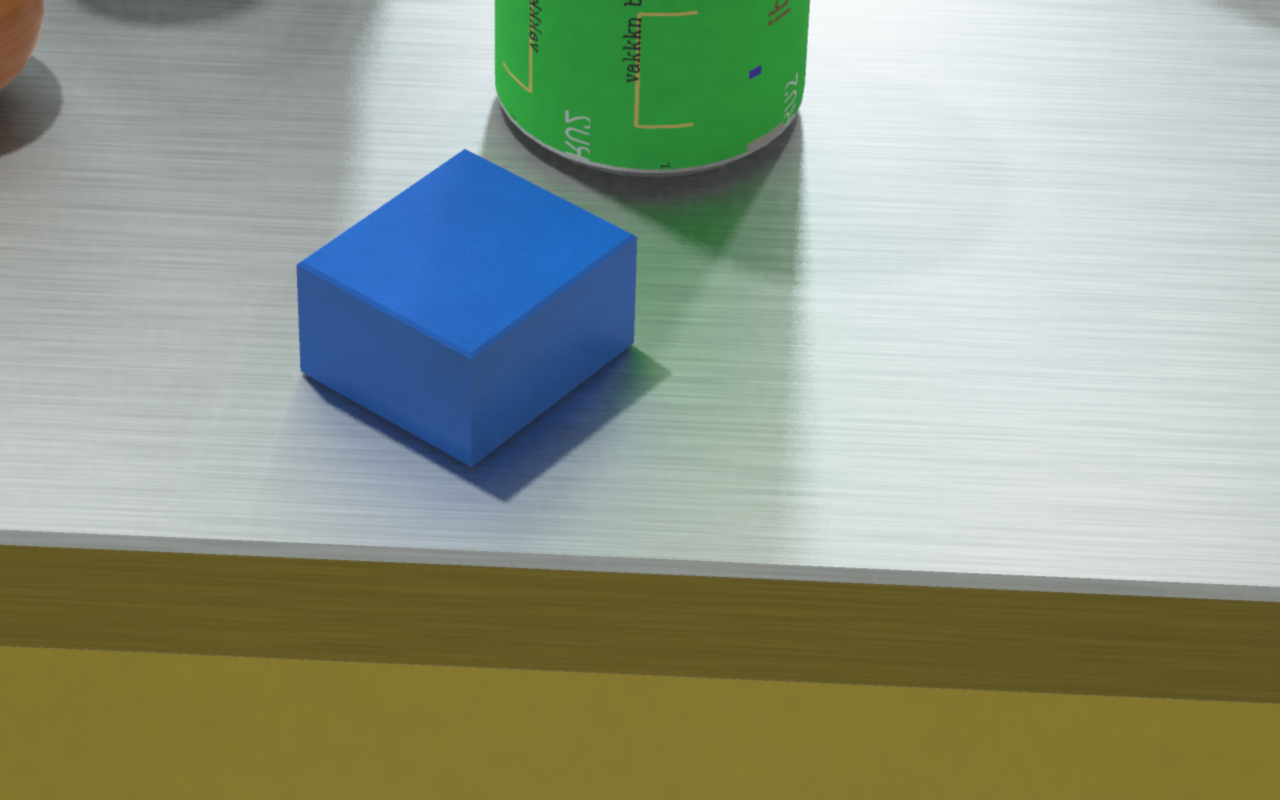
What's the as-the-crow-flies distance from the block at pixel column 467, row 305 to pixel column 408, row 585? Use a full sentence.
In the real scene, the block at pixel column 467, row 305 and pixel column 408, row 585 are separated by 5.4 cm, point to point.

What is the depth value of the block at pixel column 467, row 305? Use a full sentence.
Relative to the camera, the block at pixel column 467, row 305 sits at a depth of 75.9 cm.

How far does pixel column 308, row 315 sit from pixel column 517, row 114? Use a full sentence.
In the real scene, pixel column 517, row 114 and pixel column 308, row 315 are separated by 8.9 cm, point to point.

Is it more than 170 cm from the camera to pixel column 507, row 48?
nope

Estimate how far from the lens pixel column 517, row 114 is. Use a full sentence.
From the look of it, pixel column 517, row 114 is 84.1 cm from the camera.

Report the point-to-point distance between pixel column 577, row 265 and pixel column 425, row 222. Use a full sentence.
As the crow flies, pixel column 577, row 265 to pixel column 425, row 222 is 3.2 cm.

